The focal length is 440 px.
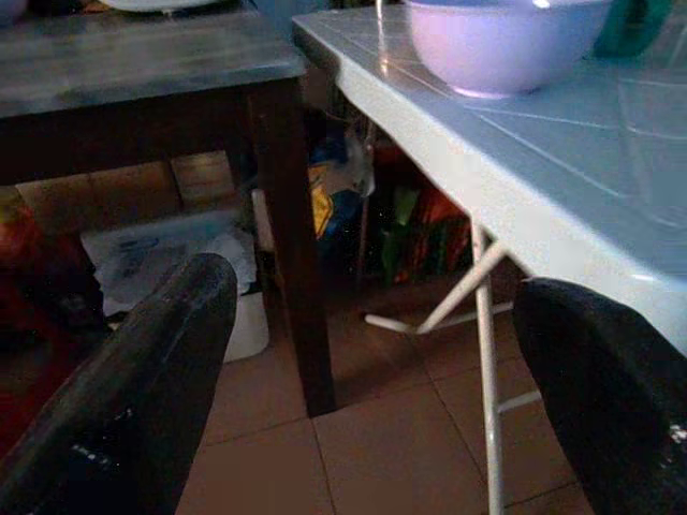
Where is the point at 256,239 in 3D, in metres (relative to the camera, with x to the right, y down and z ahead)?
(-0.219, -0.042, 1.010)

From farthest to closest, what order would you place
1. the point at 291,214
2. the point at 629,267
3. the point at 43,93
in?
the point at 291,214 → the point at 43,93 → the point at 629,267

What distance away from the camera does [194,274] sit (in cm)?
8.7

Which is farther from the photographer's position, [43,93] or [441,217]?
[441,217]

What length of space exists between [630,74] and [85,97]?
482mm

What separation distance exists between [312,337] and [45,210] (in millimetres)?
666

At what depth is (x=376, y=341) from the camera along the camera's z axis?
1.071 meters

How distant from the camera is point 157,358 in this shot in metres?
0.063

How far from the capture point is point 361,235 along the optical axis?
3.577 ft

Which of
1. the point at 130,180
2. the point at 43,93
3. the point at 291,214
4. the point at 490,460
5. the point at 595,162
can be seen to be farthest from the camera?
the point at 130,180

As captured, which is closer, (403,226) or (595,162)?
(595,162)

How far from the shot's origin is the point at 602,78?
347mm

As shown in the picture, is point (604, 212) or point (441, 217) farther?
point (441, 217)

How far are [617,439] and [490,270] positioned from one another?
58.2 centimetres

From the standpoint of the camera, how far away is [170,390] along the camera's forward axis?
0.066 metres

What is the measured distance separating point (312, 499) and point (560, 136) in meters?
0.773

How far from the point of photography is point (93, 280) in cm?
107.7

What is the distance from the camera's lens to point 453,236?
1.092 meters

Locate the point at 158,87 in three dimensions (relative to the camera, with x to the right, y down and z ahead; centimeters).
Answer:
(-18.6, -16.5, 41.7)

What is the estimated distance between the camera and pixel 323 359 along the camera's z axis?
80.2cm

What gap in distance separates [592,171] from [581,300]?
0.593 ft

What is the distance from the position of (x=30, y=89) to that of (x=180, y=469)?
497mm

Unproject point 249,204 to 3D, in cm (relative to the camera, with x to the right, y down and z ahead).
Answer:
(-23.6, -12.5, 101.5)
